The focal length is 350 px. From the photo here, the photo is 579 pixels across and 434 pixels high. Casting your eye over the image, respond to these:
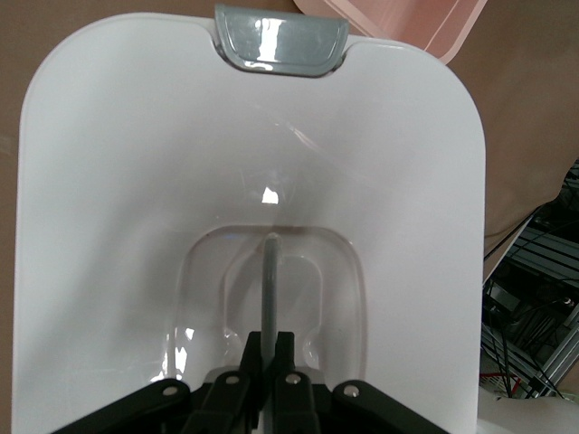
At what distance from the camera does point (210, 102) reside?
6.60 inches

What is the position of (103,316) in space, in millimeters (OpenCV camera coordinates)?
(-93, 47, 172)

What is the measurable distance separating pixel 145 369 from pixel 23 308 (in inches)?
2.45

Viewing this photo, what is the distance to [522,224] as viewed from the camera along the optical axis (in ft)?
2.640

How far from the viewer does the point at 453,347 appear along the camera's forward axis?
195 millimetres

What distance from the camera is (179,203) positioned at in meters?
0.177

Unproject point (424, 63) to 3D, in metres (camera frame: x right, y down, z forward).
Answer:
(0.067, -0.080, 0.177)

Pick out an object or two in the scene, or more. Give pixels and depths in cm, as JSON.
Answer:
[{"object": "grey clip", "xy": [281, 41], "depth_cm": 16.2}]

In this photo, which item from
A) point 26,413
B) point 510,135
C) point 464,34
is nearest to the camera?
point 26,413

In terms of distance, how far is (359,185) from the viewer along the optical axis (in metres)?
0.186

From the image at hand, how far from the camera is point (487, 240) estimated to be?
2.560ft

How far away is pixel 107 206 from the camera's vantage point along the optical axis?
168 millimetres

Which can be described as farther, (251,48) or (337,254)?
(337,254)

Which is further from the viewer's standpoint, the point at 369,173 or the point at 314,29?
the point at 369,173

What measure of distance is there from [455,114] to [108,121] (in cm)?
17.2

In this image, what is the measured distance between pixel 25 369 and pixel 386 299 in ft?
0.583

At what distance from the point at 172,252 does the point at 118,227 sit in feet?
0.093

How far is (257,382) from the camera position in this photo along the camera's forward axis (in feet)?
0.423
